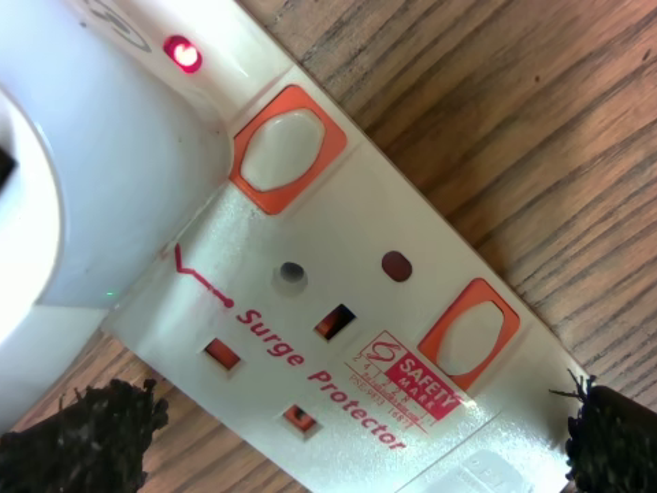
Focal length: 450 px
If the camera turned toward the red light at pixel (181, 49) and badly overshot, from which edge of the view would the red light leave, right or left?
Right.
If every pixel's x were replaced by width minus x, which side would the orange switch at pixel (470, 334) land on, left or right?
Left.
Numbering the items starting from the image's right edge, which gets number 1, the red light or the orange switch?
The orange switch.
